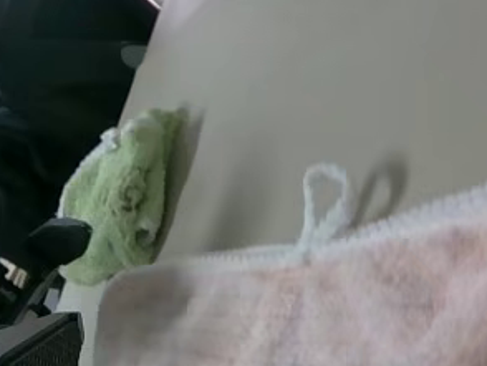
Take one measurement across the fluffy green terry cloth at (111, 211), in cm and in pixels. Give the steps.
Physical size ≈ 14.1 cm
Opposite edges: (95, 284), (132, 119)
Apparent size = √((132 - 95)² + (284 - 119)²) = 169 px
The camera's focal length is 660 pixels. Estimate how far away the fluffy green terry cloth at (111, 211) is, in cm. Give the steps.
Depth = focal length · physical size / apparent size = 660 · 14.1 / 169 = 55.1 cm
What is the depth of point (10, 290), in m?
0.39
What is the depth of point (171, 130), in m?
0.58
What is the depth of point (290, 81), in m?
0.41
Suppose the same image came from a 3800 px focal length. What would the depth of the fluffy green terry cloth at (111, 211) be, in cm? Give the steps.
Depth = focal length · physical size / apparent size = 3800 · 14.1 / 169 = 317.0 cm
